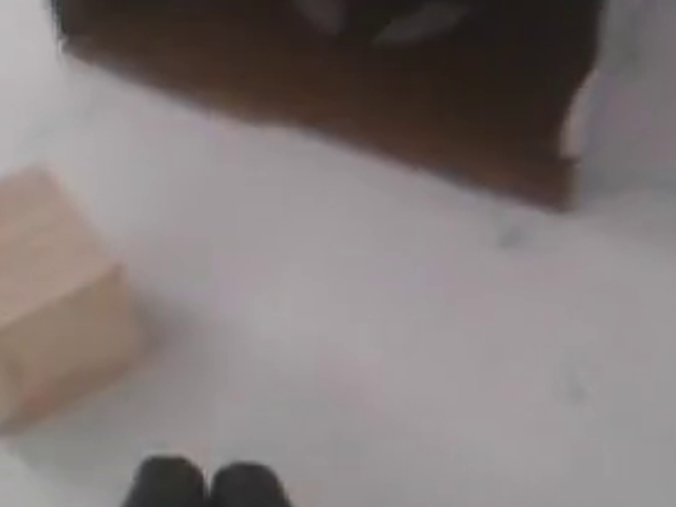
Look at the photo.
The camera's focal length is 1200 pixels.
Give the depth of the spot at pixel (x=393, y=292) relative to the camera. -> 18.1 in.
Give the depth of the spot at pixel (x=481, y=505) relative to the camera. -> 16.0 in.
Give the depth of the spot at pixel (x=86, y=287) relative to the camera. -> 15.1 in.
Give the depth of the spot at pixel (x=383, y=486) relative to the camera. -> 16.1 in.
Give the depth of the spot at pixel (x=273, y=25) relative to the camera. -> 21.5 in.
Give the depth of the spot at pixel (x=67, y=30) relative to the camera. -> 21.0 in.
